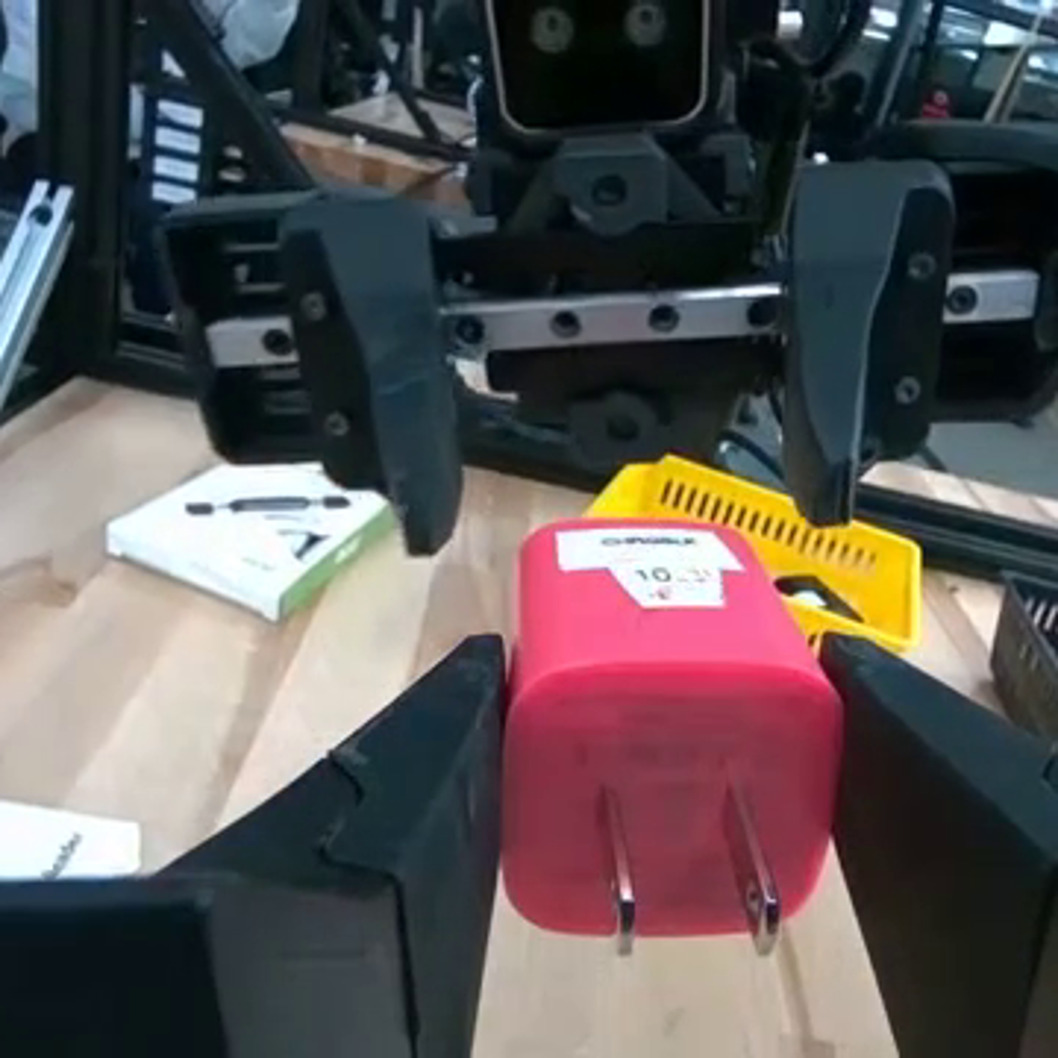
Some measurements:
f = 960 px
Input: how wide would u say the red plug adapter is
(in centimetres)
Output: 3.2 centimetres
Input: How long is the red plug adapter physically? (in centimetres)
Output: 4.6 centimetres
